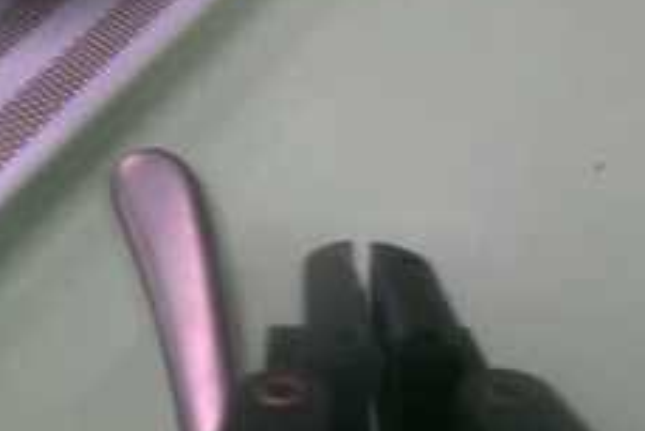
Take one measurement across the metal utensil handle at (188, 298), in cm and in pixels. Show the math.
Actual size ≈ 1.4 cm
Endpoints: (154, 308), (221, 289)
Size in the image = √((221 − 154)² + (308 − 289)²) = 70 px
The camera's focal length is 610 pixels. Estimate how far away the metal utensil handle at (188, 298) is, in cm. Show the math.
Depth = focal length × actual size / size in the image = 610 × 1.4 / 70 = 12.2 cm
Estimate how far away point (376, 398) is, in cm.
8.1
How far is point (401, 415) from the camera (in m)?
0.077
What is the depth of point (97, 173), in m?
0.133
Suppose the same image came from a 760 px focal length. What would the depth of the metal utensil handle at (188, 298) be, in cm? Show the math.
Depth = focal length × actual size / size in the image = 760 × 1.4 / 70 = 15.2 cm
